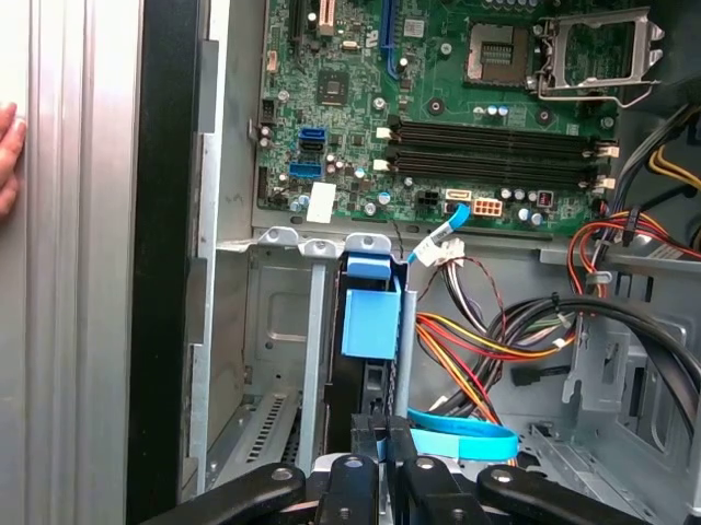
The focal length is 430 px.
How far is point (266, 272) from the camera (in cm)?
32.3
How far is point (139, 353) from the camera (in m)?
0.15
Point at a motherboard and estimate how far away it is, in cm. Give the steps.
Pixel: (422, 106)
Edge pixels: (260, 117), (617, 117)
Apparent size = 617 − 260 = 357 px
Real size ≈ 24.5 cm
Depth = focal length × real size ÷ apparent size = 430 × 24.5 ÷ 357 = 29.5 cm
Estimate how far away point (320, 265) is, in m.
0.17
